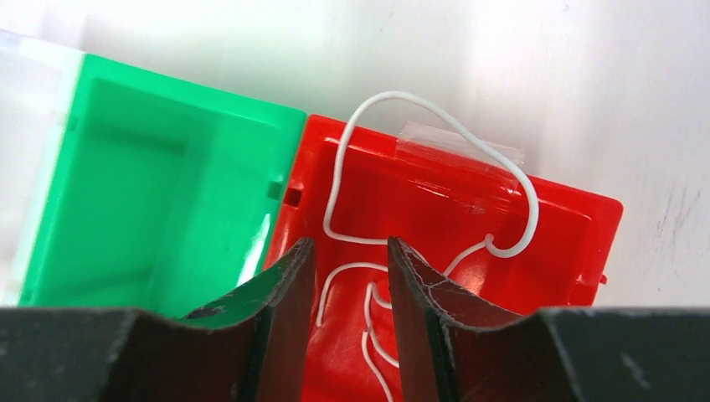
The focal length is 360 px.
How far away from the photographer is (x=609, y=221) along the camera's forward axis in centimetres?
12.3

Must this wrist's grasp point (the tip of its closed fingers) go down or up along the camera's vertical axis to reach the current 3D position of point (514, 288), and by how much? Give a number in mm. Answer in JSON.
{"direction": "down", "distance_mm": 30}

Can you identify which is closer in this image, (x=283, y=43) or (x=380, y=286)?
(x=380, y=286)

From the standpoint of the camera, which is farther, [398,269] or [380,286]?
[380,286]

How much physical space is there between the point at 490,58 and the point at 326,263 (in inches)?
5.98

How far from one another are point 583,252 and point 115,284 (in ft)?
0.82

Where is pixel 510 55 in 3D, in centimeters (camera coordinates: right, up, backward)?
(8.9, 8.3, -20.2)

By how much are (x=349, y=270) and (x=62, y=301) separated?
6.11 inches

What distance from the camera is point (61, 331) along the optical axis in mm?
33

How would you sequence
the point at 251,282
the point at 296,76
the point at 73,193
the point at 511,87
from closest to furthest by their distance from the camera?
the point at 251,282
the point at 73,193
the point at 511,87
the point at 296,76

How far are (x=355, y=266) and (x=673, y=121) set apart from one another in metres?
0.18

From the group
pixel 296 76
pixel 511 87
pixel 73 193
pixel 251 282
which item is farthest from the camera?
pixel 296 76

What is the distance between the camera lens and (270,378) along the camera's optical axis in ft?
0.23

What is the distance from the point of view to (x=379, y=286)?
8.43 inches

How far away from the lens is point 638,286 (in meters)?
0.19

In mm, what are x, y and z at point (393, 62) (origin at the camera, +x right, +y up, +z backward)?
(25, 84, -218)

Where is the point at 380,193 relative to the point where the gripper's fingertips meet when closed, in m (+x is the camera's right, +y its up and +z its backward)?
(0.018, 0.022, -0.065)

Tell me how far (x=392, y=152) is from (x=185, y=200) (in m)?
0.17

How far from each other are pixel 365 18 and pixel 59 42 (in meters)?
0.24

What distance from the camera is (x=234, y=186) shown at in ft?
0.78

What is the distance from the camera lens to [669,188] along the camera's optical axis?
18.4cm

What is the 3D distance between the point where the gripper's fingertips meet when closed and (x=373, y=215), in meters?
0.07

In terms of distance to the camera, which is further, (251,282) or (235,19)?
(235,19)

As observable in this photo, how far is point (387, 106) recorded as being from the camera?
21.8 centimetres

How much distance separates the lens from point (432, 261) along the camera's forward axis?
0.683ft

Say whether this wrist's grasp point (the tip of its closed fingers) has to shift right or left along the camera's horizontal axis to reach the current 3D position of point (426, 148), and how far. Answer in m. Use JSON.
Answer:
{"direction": "right", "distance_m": 0.029}

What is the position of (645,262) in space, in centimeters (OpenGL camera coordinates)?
(15.2, -3.1, -18.5)
